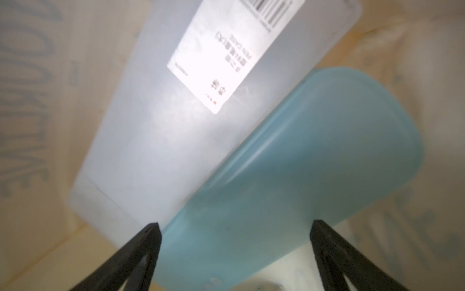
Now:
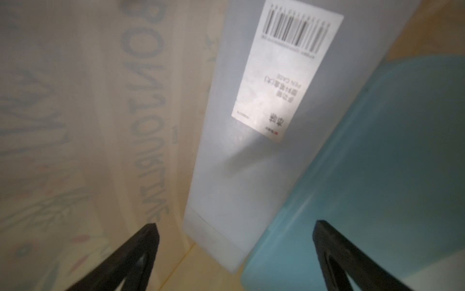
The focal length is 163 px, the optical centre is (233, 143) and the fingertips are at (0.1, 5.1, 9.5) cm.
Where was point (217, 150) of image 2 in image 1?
[139, 105]
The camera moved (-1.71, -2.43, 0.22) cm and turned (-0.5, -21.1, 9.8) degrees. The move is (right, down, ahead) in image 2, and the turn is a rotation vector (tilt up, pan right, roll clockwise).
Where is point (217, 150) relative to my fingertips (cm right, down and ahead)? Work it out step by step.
Match in image 1: (139, 105)
Lens distortion: small, but non-square pixels can throw off triangulation
Estimated depth ≈ 13.1 cm
Right of the camera = (x - centre x) · depth / focal length = (217 - 233) · 13.1 / 163 = -1.3 cm
Down from the camera = (y - centre y) · depth / focal length = (150 - 143) · 13.1 / 163 = 0.6 cm
From the fingertips = (right, down, depth) - fingertips = (-1.3, 0.6, 13.1) - (0.1, 5.1, 9.5) = (-1.4, -4.5, 3.6) cm
Would closing now pinch that exact spot? no
